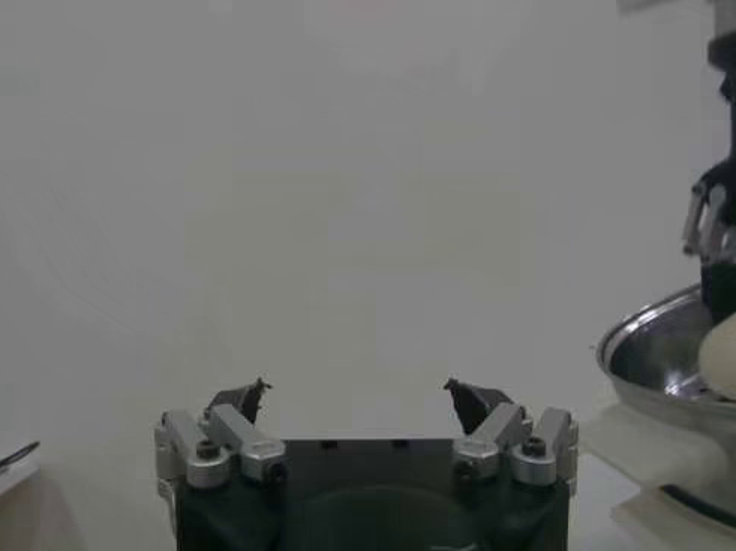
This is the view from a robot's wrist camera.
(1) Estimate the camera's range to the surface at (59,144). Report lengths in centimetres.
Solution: 59.9 centimetres
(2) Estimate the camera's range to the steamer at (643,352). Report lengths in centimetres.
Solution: 40.7 centimetres
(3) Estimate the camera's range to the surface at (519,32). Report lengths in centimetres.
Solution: 60.3 centimetres
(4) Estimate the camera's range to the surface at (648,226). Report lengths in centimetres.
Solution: 62.9 centimetres
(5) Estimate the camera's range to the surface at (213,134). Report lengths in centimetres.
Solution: 60.1 centimetres
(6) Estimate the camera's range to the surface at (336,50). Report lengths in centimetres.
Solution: 59.7 centimetres
